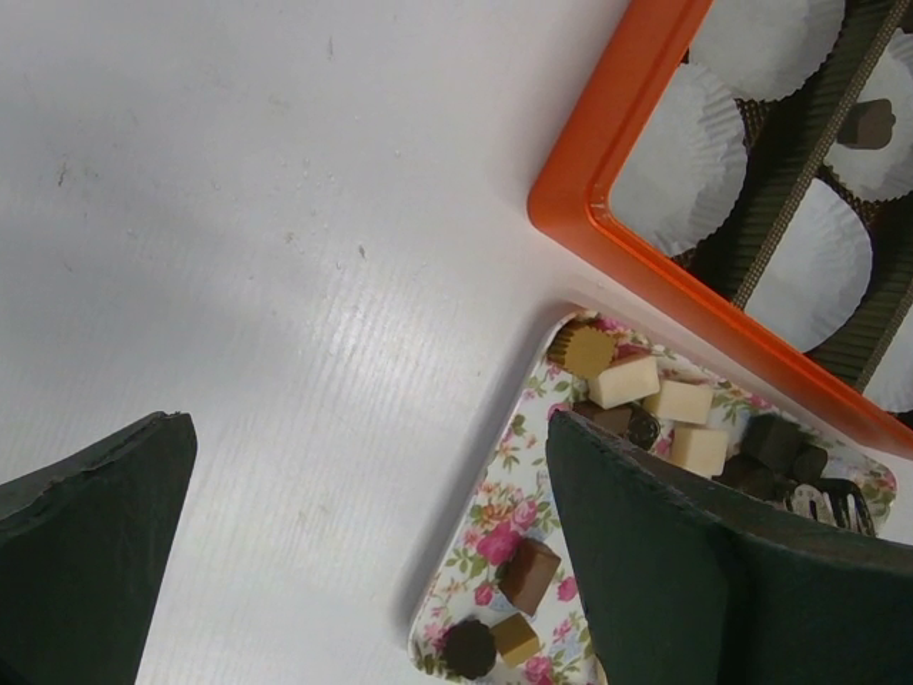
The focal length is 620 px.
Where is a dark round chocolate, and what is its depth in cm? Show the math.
Position in the image: (471, 652)
Endpoints: (444, 649), (495, 649)
Span in the image = 495 − 444 = 51 px
Physical span ≈ 2.8 cm
Depth = focal length × physical span / span in the image = 620 × 2.8 / 51 = 34.0 cm
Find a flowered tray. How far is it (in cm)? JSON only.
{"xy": [512, 513], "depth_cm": 34.2}
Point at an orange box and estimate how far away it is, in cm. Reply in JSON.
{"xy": [579, 146], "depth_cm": 29.3}
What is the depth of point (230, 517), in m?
0.302
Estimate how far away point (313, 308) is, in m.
0.296
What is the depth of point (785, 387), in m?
0.360
